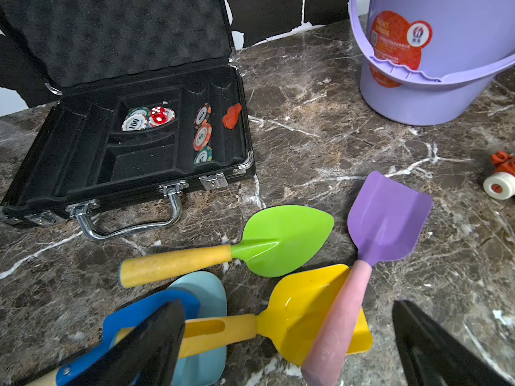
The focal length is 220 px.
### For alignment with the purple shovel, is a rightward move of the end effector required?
yes

